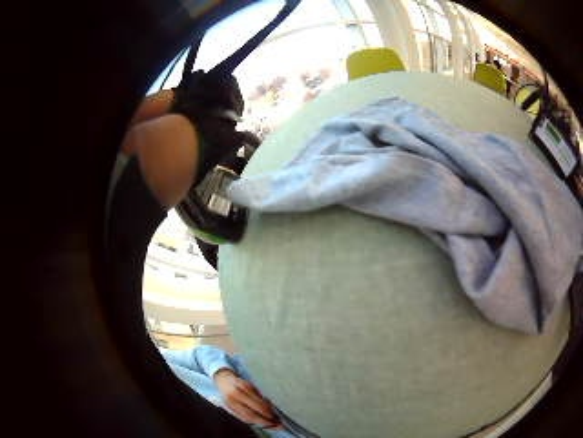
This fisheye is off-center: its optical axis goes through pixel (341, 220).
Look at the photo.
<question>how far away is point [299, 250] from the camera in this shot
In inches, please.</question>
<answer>5.3 in.</answer>
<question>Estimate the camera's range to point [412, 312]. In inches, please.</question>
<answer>3.4 in.</answer>
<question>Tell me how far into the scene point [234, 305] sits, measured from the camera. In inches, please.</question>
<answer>5.6 in.</answer>
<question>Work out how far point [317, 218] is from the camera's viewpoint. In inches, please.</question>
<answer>5.7 in.</answer>
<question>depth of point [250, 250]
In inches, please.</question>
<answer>6.4 in.</answer>
